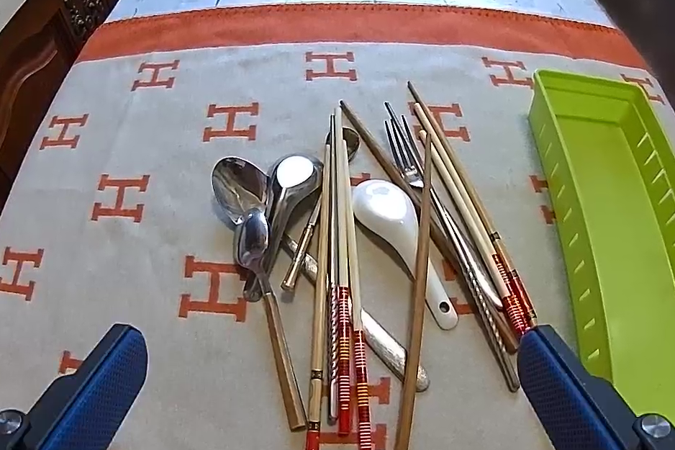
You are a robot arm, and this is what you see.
Prompt: Trimming a strip off just one side edge, which side, left or right, would you crop to cut out the large spoon at [239, 182] but keep the white spoon at [383, 208]?
Response: Left

Prompt: In image coordinates where x increases rightward, what sign, negative or positive, does the horizontal displacement from the white spoon at [383, 208] to the large spoon at [239, 182] have?
Response: Negative

